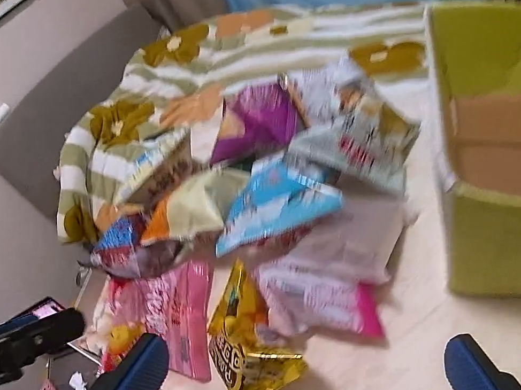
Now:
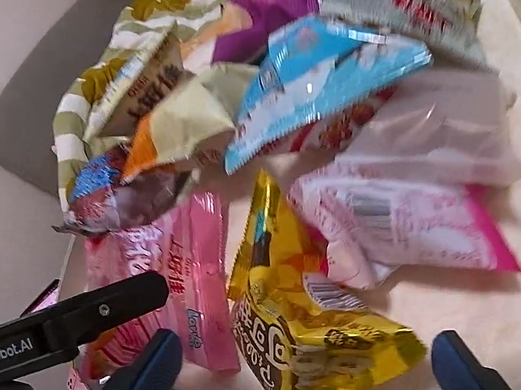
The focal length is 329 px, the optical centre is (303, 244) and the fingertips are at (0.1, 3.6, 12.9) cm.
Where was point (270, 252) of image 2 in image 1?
[237, 310]
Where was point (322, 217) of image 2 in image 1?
[267, 294]
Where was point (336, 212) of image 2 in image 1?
[275, 292]
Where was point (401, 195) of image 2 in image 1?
[312, 286]
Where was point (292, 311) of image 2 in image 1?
[246, 342]
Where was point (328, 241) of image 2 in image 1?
[269, 307]
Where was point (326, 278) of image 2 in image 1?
[267, 327]
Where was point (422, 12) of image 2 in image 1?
[357, 155]
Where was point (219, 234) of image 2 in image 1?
[206, 290]
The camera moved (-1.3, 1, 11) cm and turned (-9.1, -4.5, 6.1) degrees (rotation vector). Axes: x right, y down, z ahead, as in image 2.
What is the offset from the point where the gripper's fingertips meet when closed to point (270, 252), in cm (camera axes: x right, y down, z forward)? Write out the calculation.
Match in image 1: (237, 310)
Lens distortion: small
Without the rotation = (237, 310) rotated by (9.1, 4.5, -6.1) degrees = (269, 262)
Parallax in y = 262 - 252 = 10 px
Pixels from centre = 262 - 244 = 18 px
Depth = (focal length * move down - pixels from centre * move ahead) / parallax = (329 * 1 - 18 * 11) / 10 = (329 - 198) / 10 = 131 / 10 = 13.1 cm
Right of the camera = (x - centre x) * depth / focal length = (270 - 303) * 13.1 / 329 = -1.3 cm
Down from the camera = (y - centre y) * depth / focal length = (252 - 244) * 13.1 / 329 = 0.3 cm
Offset = (right, down, depth) - fingertips = (-1.3, 0.3, 13.1) - (0.1, 3.6, 12.9) = (-1.4, -3.3, 0.2) cm
Between the fingers? no
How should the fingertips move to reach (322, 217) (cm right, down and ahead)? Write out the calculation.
Match in image 1: (267, 294)
Lens distortion: small
Without the rotation = (267, 294) rotated by (9.1, 4.5, -6.1) degrees = (296, 243)
Parallax in x = 296 - 322 = -26 px
Pixels from centre = 296 - 303 = -7 px
Depth = (focal length * move right - pixels from centre * move ahead) / parallax = (329 * (-1.3) - (-7) * 11) / (-26) = (-427.7 - (-77)) / (-26) = -350.7 / (-26) = 13.5 cm
Right of the camera = (x - centre x) * depth / focal length = (322 - 303) * 13.5 / 329 = 0.8 cm
Down from the camera = (y - centre y) * depth / focal length = (217 - 244) * 13.5 / 329 = -1.1 cm
Offset = (right, down, depth) - fingertips = (0.8, -1.1, 13.5) - (0.1, 3.6, 12.9) = (0.7, -4.7, 0.6) cm
Between the fingers? no
